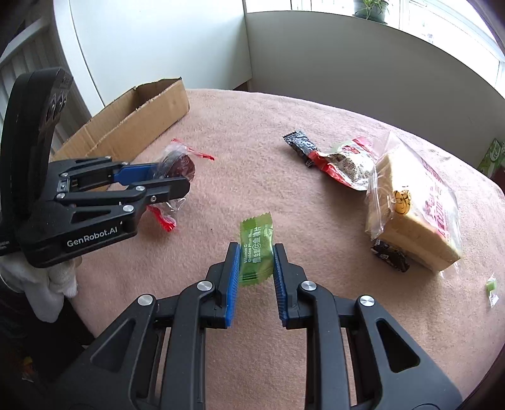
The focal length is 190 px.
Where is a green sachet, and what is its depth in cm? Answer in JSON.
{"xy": [256, 231], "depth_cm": 12.4}
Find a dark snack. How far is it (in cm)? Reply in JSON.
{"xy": [383, 251], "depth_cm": 12.5}
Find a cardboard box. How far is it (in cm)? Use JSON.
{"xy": [135, 118], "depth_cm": 21.3}
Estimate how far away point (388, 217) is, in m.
0.099
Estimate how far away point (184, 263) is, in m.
0.147
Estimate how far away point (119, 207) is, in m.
0.095
